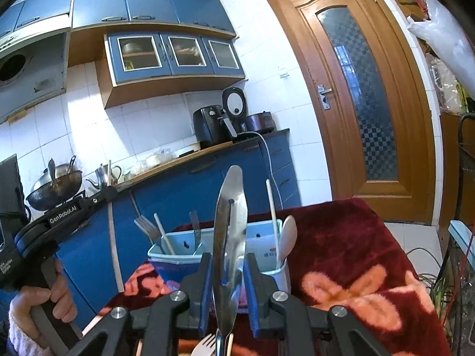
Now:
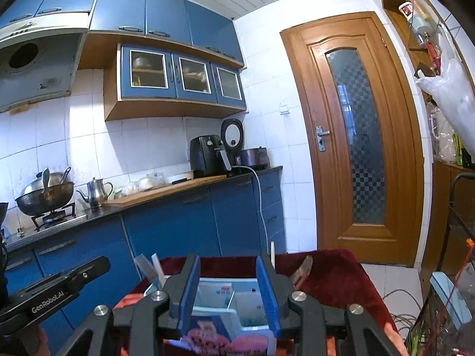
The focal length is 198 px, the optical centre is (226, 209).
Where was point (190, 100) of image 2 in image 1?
[186, 75]
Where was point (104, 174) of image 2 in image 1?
[111, 159]
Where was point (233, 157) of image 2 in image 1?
[238, 124]
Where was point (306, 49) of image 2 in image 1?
[296, 12]
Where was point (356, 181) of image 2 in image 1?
[365, 137]
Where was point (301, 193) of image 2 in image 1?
[311, 154]
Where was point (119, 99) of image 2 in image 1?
[114, 85]
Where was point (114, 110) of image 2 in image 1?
[111, 96]
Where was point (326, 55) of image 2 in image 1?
[317, 15]
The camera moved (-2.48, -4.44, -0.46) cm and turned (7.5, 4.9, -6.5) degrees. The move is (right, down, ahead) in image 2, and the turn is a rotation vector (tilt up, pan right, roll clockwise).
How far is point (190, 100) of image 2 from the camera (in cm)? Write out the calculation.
In image 1: (186, 75)
Lens distortion: too large to triangulate
Depth ≈ 112.0 cm
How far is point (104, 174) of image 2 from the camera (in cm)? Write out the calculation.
In image 1: (111, 159)
Lens distortion: too large to triangulate
Depth ≈ 102.9 cm
